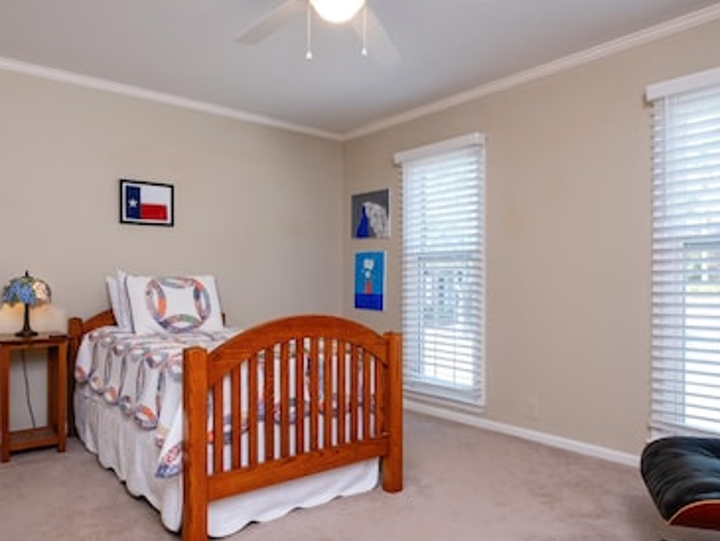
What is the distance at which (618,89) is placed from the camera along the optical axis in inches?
126

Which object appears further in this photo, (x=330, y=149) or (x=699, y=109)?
(x=330, y=149)

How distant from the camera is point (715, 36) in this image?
2827mm

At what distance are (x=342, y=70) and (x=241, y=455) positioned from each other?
2474 millimetres

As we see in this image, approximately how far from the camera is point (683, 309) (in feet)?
9.57

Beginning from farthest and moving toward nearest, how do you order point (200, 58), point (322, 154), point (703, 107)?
point (322, 154)
point (200, 58)
point (703, 107)

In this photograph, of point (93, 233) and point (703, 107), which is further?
point (93, 233)

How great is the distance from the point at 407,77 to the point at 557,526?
2.81m

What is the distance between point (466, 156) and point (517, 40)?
99 cm

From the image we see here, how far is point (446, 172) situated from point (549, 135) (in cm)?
86

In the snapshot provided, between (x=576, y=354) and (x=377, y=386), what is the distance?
1380 mm

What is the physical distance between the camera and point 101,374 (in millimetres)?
3169

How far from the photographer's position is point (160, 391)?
235 cm

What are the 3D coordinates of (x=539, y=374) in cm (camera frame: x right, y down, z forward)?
(114, 66, 354)

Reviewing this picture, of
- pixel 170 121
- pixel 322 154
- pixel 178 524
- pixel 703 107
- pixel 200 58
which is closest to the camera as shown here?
pixel 178 524

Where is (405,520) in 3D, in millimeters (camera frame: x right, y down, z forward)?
(194, 1075, 2369)

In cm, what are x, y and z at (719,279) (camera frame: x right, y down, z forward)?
(179, 5, 279)

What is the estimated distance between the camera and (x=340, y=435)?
8.35 feet

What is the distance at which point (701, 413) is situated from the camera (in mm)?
2848

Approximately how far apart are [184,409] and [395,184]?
2989mm

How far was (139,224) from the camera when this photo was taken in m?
3.96

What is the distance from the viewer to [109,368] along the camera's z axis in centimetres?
306

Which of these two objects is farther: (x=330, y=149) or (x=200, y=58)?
(x=330, y=149)
